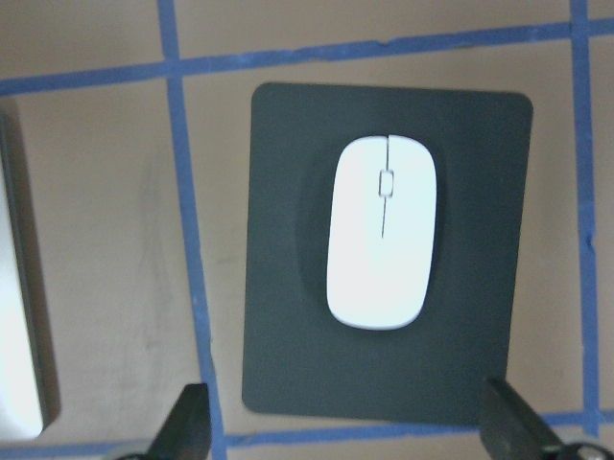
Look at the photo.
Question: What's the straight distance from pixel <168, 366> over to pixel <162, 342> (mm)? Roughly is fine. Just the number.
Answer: 19

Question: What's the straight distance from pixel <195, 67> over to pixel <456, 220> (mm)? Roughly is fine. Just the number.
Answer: 201

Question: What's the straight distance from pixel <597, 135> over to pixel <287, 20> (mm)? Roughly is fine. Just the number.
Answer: 216

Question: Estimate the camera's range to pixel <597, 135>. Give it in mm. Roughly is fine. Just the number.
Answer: 292

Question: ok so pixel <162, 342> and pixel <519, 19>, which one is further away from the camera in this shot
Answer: pixel <162, 342>

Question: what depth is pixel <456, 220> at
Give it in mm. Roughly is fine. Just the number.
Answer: 301

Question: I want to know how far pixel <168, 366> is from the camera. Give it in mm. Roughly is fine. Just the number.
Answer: 326

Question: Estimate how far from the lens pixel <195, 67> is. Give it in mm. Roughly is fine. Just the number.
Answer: 294

